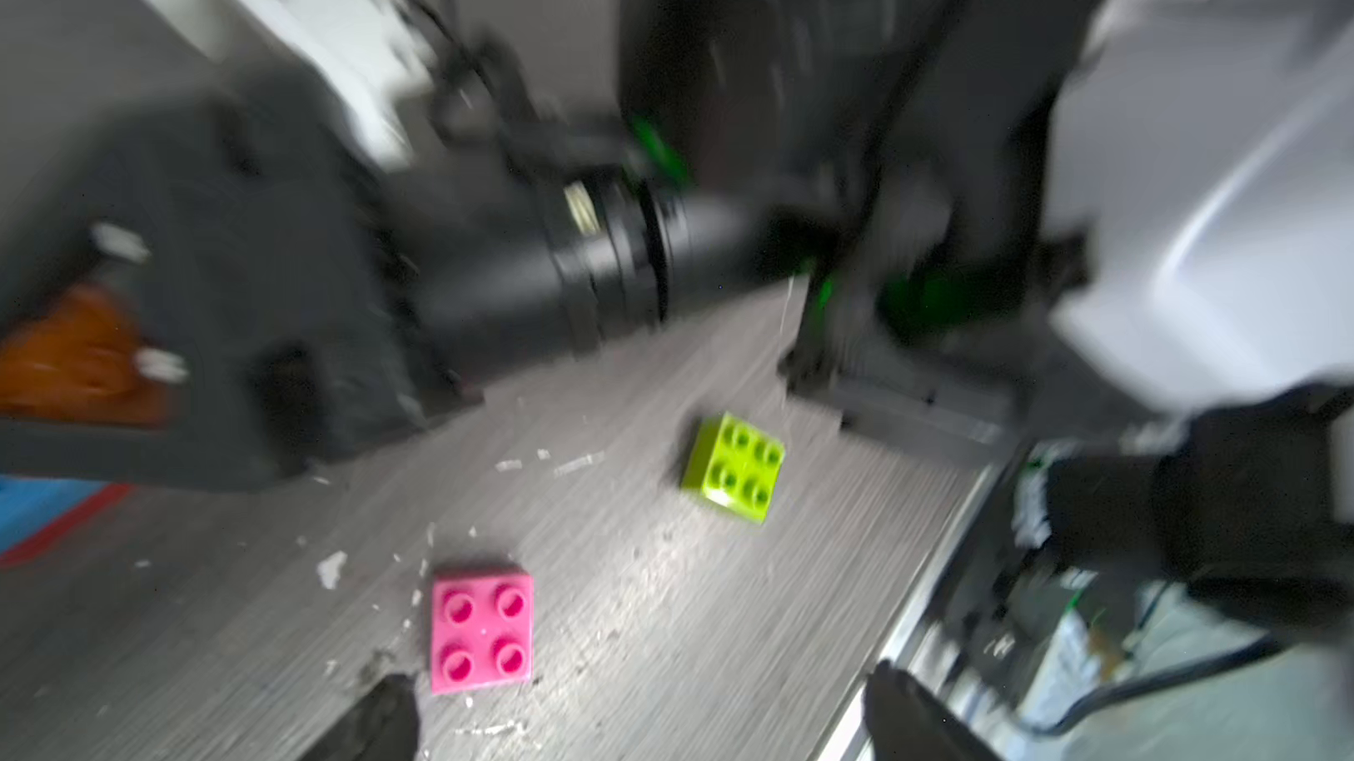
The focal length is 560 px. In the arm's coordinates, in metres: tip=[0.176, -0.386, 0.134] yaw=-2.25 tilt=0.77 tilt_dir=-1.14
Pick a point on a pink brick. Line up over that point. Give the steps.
Pink brick: pixel (480, 632)
Where the gripper would land: (518, 615)
Error right in the picture ~ -0.011 m
Error up in the picture ~ -0.004 m
Picture right, in the arm's axes = (cos(yaw), sin(yaw)) = (cos(-2.25), sin(-2.25)) = (-0.628, -0.778)
Picture up, in the arm's axes = (-sin(yaw), cos(yaw)) = (0.778, -0.628)
Move = error right * picture right + error up * picture up = -0.011 * (-0.628, -0.778) + (-0.004) * (0.778, -0.628) = (0.004, 0.011) m
Goal = tip + move = (0.176, -0.386) + (0.004, 0.011) = (0.180, -0.375) m
Length of the move = sqrt(0.004**2 + 0.011**2) = 0.012 m
Lined up already (within 0.02 m)? 0.012 < 0.02, so yes
